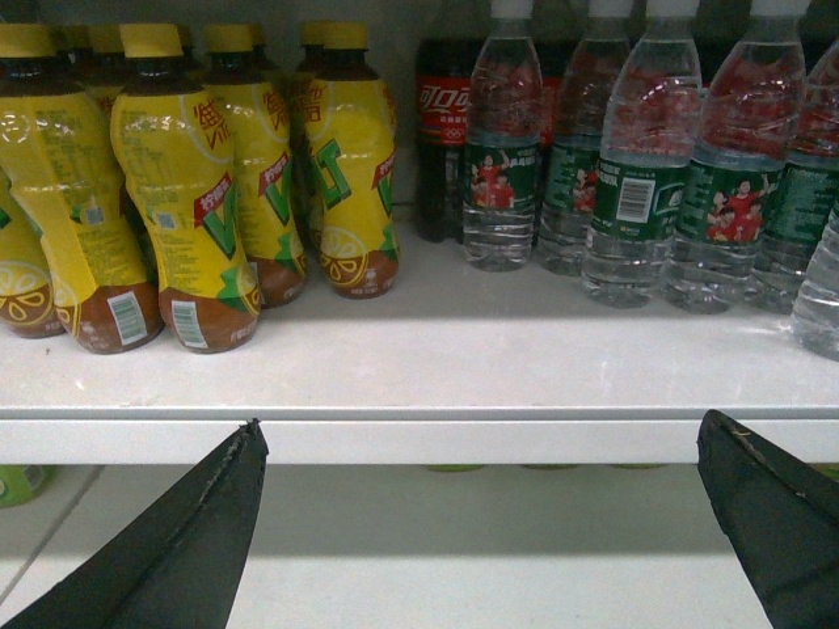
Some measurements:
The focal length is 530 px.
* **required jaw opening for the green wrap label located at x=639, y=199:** 5.8 cm
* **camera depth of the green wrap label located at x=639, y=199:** 38.3 cm
